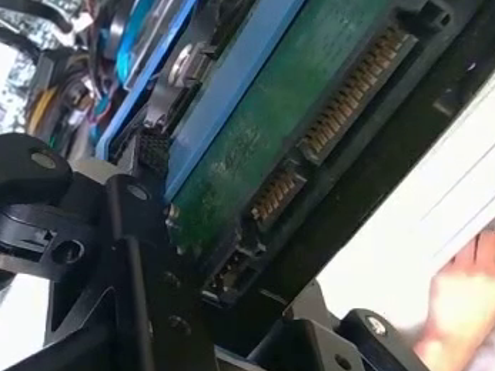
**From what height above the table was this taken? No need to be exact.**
Around 40 centimeters

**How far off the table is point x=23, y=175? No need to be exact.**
Around 31 centimeters

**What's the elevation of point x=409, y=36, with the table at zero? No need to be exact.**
Around 31 centimeters

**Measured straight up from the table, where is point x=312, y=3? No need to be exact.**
Around 29 centimeters

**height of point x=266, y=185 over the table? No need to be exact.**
Around 31 centimeters

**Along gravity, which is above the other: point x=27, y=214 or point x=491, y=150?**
Point x=27, y=214

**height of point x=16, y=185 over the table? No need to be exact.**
Around 32 centimeters

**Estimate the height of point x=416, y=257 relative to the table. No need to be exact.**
Around 0 centimeters

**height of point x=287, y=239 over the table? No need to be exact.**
Around 32 centimeters

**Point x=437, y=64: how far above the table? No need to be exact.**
Around 32 centimeters

